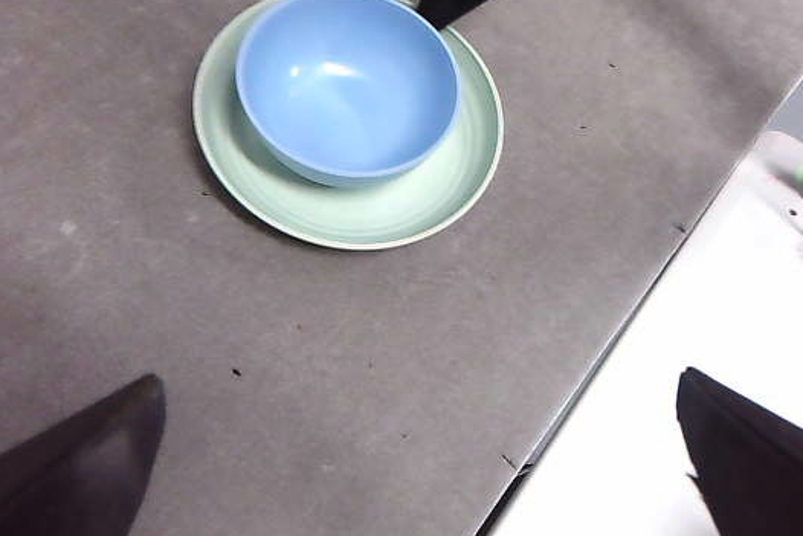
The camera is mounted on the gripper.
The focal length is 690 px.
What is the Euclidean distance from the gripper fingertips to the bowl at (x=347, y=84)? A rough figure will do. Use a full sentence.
The distance from the fingertips to the bowl at (x=347, y=84) is 41 cm.
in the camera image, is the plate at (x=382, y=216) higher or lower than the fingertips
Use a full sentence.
The plate at (x=382, y=216) is higher in the camera image.
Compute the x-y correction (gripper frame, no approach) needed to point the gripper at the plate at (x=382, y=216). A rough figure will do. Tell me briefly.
Move 3 cm left and 8 cm down.
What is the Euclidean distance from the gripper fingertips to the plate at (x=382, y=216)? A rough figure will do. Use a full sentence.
The distance from the fingertips to the plate at (x=382, y=216) is 33 cm.
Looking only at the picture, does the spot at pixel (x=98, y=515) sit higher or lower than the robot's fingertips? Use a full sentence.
The spot at pixel (x=98, y=515) is lower in the picture.
